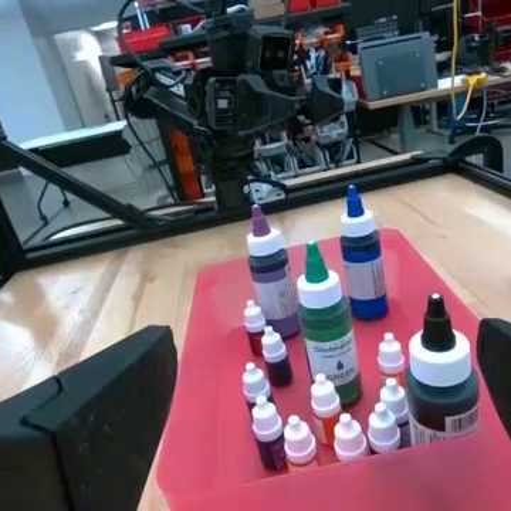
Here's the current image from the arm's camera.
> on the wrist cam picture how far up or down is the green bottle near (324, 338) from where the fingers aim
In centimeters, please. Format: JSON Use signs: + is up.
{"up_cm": -9.6}
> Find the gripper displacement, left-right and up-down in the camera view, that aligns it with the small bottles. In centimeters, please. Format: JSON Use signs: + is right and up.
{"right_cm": -1.9, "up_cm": -13.1}
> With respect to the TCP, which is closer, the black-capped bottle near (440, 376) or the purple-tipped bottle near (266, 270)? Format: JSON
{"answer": "black-capped bottle"}
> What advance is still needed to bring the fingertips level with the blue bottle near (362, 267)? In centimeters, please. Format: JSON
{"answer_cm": 26.8}
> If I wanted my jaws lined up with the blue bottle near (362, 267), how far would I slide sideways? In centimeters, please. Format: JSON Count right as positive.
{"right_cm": 5.4}
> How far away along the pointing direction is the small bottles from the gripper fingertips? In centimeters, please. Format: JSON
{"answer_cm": 12.1}
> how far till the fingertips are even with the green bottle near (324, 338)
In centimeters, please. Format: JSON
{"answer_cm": 16.1}
